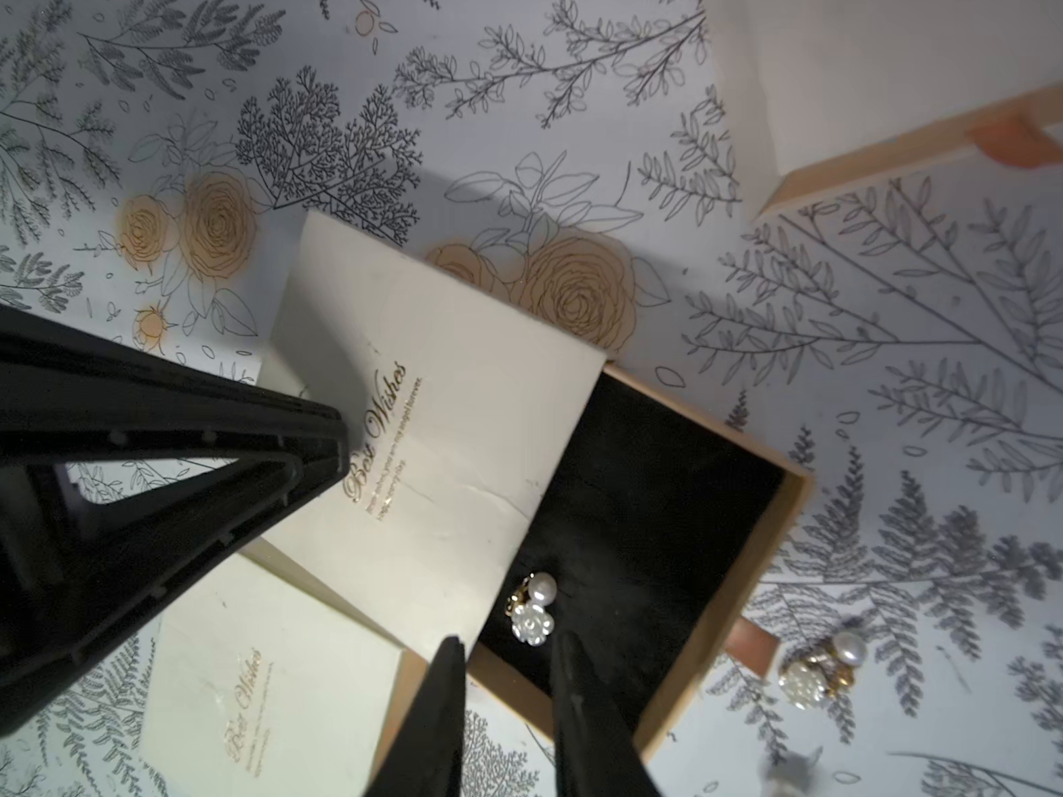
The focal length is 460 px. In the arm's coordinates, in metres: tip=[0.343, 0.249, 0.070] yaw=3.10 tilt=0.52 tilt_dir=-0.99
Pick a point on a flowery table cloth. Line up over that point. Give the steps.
Flowery table cloth: at (97, 148)
Spot straight below the gripper: (543, 592)
Gap right in the image ≈ -0.210 m
Gap up in the image ≈ 0.148 m
Image right, in the arm's axes = (cos(yaw), sin(yaw)) = (cos(3.10), sin(3.10)) = (-0.999, 0.042)
Image up, in the arm's axes = (-sin(yaw), cos(yaw)) = (-0.042, -0.999)
Move = gap right · image right + gap up · image up = -0.210 · (-0.999, 0.042) + 0.148 · (-0.042, -0.999) = (0.204, -0.157) m
Goal = tip + move = (0.343, 0.249) + (0.204, -0.157) = (0.547, 0.092) m
Distance to move = √(0.204² + (-0.157)²) = 0.257 m
Lined up to begin with (within 0.02 m)? 0.257 ≥ 0.02, so no
